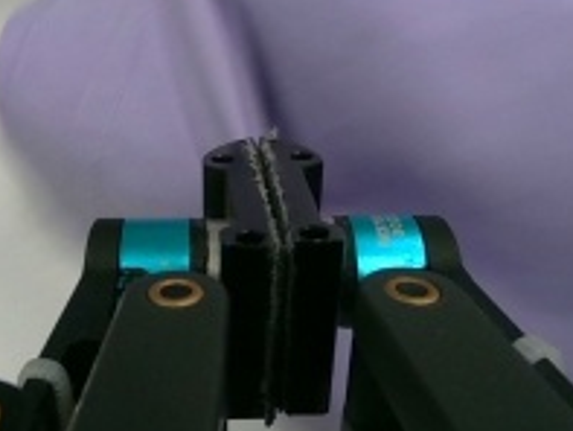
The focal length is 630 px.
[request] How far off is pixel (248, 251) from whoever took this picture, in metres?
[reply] 0.083
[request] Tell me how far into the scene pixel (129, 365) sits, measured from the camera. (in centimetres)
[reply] 5.9
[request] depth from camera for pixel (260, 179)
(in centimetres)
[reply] 10.1
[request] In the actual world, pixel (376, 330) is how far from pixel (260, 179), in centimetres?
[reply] 3.8
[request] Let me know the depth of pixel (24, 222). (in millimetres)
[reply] 169
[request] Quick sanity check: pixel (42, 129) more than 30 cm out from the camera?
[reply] No.
